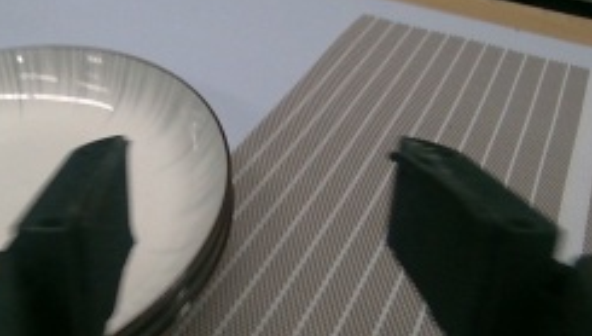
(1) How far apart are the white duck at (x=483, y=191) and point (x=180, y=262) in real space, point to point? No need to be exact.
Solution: I can't see the white duck here.
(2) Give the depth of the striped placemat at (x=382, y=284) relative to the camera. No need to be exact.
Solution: About 222 mm.
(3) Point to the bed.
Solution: No bed in view, so I can't say.
